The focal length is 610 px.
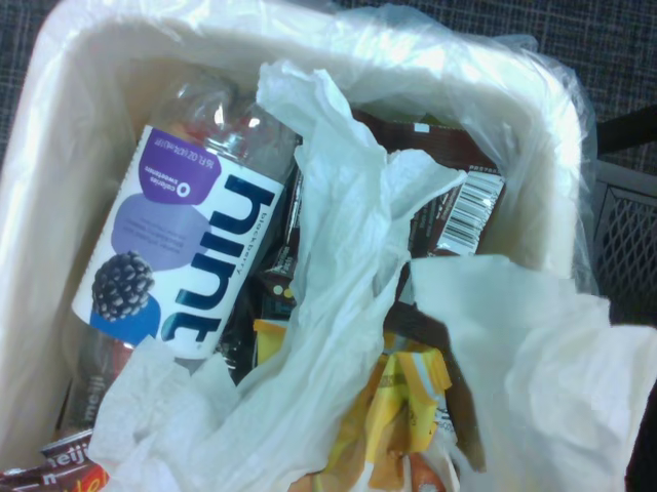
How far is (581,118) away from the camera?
0.778ft

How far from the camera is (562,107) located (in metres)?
0.235

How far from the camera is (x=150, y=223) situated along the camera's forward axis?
240 millimetres

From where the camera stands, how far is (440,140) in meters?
0.260

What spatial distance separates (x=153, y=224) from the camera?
0.240 meters

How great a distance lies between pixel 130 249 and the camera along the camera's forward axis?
9.48 inches

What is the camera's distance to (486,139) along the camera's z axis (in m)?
0.257
